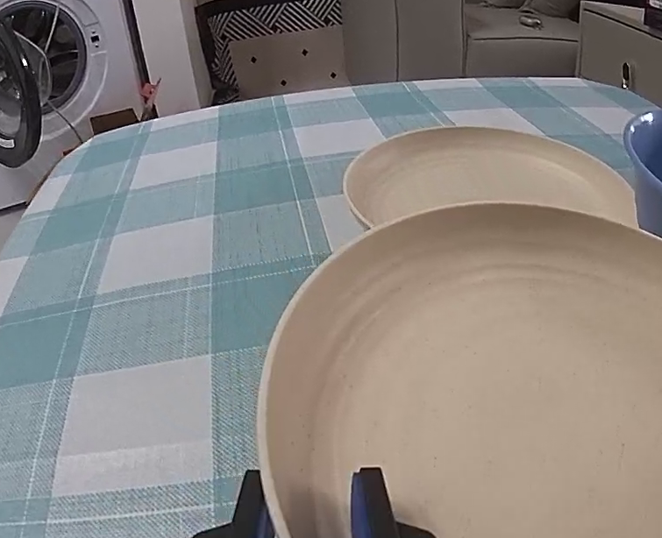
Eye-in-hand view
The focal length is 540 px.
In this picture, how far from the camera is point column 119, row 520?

7.5 in

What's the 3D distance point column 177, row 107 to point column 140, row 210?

48.0 in

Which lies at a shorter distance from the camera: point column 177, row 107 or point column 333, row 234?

point column 333, row 234

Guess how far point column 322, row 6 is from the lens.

73.2 in

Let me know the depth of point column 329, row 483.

5.2 in

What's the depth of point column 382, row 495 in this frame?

4.2 in

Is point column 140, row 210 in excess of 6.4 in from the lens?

yes

